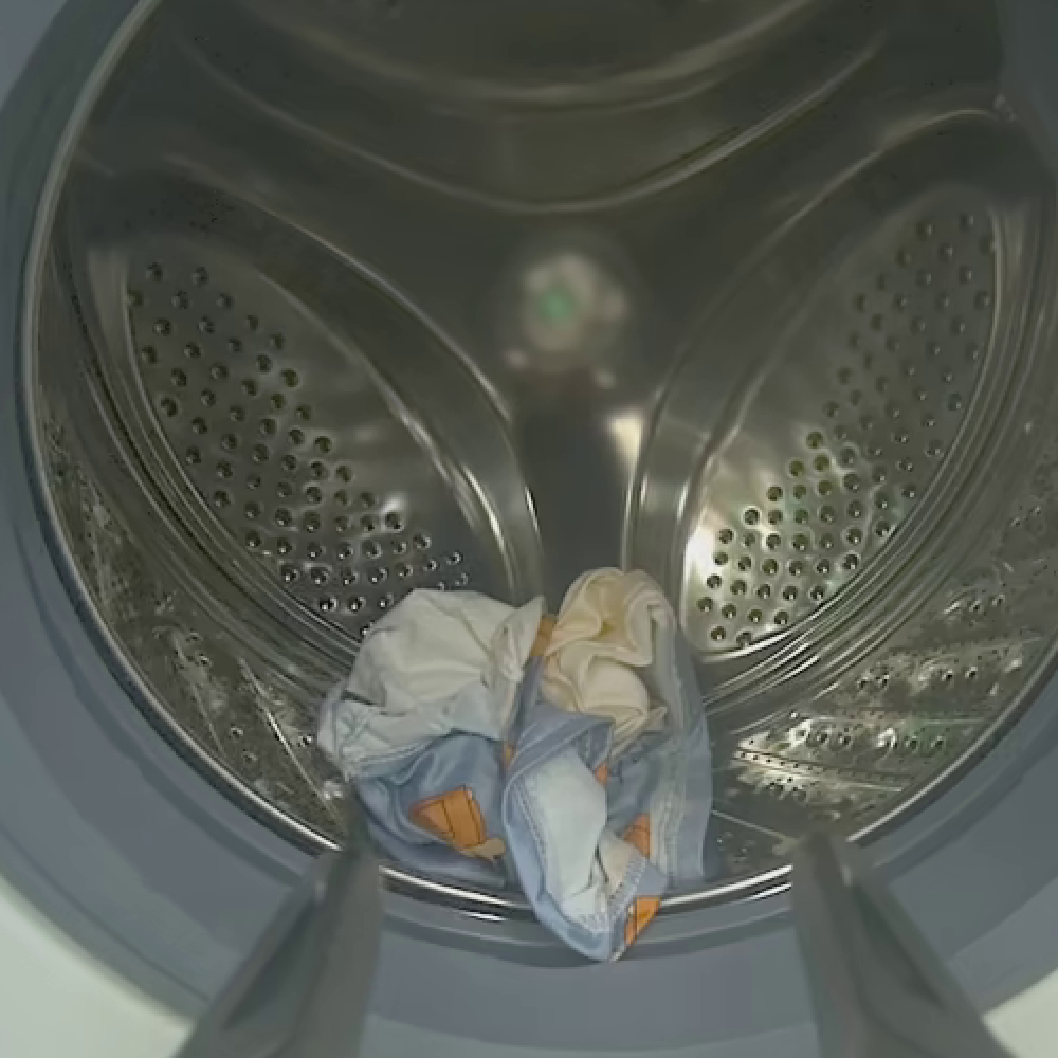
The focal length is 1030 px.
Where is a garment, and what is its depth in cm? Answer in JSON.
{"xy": [525, 767], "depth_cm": 36.7}
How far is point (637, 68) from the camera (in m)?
0.423
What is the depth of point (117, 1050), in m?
0.271
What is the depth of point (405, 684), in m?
0.391
